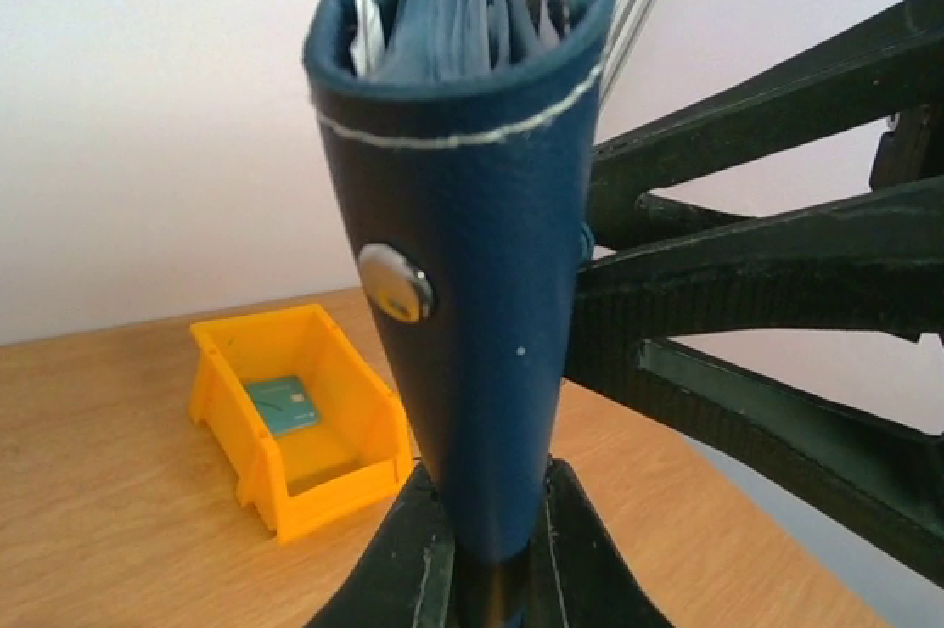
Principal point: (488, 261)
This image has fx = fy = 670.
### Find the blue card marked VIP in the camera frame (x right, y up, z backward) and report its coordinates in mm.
(-180, -128, -584)

